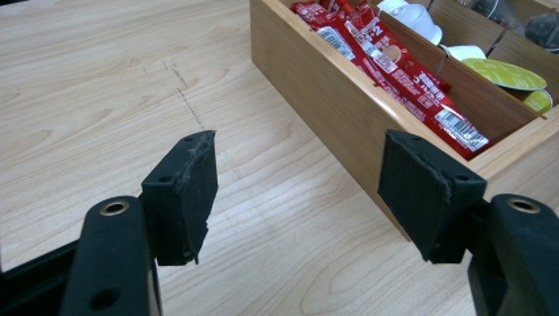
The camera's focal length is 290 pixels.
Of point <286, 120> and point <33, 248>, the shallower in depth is point <33, 248>.
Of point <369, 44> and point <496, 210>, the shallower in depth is point <496, 210>.
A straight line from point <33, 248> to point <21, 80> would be eighteen centimetres long.
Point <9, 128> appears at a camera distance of twenty-four centimetres.
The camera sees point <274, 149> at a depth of twenty-four centimetres.
